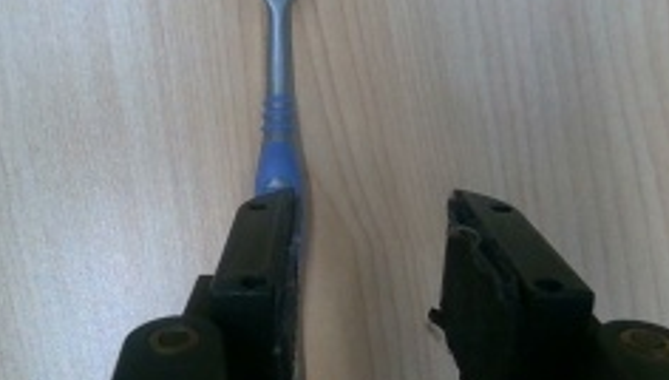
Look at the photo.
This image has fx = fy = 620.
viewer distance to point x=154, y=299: 167mm
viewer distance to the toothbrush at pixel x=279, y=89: 164mm
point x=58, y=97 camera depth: 163mm
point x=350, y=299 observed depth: 173mm
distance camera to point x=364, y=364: 174mm
